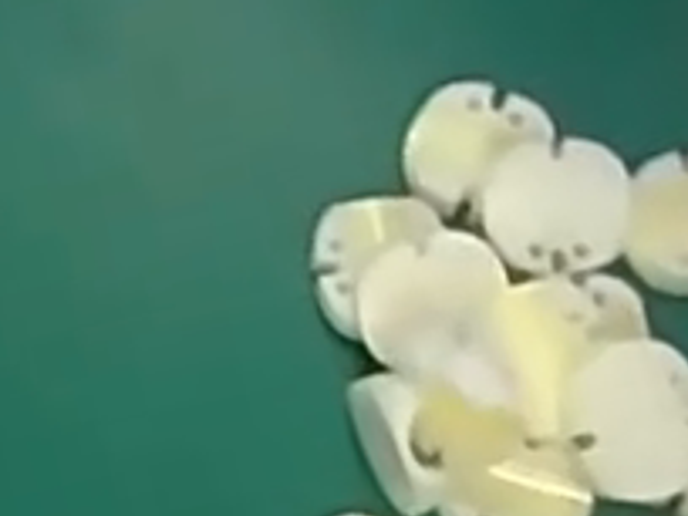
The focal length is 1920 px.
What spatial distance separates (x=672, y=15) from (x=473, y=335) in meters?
0.106

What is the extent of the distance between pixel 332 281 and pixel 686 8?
108 millimetres

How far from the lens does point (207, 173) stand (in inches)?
16.53

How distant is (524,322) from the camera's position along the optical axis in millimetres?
357

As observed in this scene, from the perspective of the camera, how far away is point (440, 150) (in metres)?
0.371

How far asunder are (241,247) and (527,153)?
0.250 ft

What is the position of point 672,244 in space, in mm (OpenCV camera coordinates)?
(61, -2, 368)

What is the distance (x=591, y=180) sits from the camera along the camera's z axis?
0.367m

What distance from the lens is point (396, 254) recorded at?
35.8 cm

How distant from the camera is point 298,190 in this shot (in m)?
0.421

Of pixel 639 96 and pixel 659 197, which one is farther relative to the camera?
pixel 639 96

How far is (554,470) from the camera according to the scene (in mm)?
354

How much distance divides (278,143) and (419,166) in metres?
0.060

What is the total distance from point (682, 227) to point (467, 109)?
0.150 feet

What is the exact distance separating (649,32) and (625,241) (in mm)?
69

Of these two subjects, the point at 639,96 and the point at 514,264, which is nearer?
the point at 514,264

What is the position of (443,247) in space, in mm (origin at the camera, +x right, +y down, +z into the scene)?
(18, -2, 357)

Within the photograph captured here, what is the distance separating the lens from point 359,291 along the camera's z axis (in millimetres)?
356

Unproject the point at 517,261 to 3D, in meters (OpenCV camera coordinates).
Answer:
(0.032, 0.001, 0.366)

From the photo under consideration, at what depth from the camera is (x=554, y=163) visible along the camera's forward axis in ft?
1.205
